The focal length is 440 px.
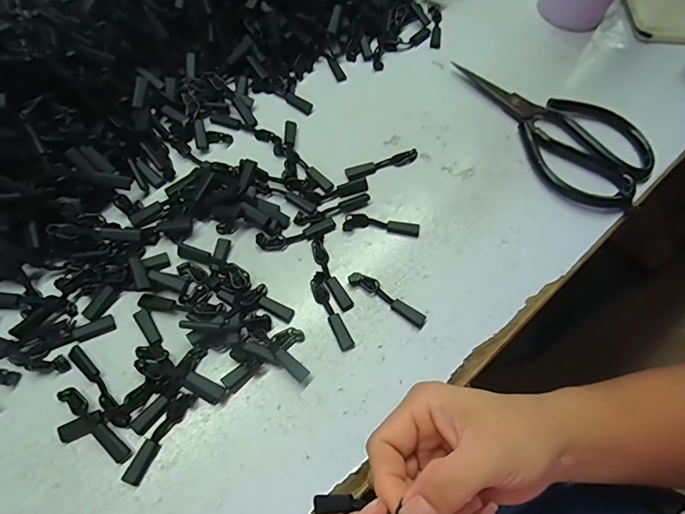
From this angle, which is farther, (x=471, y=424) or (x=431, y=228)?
(x=431, y=228)

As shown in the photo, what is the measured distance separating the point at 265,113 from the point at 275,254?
128 mm

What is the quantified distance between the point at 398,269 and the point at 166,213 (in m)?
0.168

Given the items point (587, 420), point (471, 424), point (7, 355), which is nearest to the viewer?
point (471, 424)

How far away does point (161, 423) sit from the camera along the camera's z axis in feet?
0.839

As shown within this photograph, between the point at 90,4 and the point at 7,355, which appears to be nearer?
the point at 7,355

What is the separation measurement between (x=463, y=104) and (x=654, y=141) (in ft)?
0.513

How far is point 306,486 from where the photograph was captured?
0.243 m

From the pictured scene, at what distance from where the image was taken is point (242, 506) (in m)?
0.237

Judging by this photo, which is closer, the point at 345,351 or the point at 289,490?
the point at 289,490

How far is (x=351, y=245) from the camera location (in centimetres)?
31.5

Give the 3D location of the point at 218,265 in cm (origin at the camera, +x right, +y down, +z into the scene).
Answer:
(-8.2, 0.6, 29.9)

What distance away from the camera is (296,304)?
0.960 ft

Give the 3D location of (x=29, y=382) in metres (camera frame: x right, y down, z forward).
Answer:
(-0.184, 0.075, 0.264)

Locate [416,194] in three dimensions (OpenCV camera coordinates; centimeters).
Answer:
(5.7, -4.7, 33.6)

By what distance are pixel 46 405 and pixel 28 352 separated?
3.5 cm

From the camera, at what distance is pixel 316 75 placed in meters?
0.387

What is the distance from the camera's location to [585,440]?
224 millimetres

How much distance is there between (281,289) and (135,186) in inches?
5.15

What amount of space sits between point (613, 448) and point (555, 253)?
139 millimetres

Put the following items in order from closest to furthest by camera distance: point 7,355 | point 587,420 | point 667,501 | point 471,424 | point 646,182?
point 471,424
point 587,420
point 7,355
point 667,501
point 646,182

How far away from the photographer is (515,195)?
0.336 metres

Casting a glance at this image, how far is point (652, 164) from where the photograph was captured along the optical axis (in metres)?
0.343
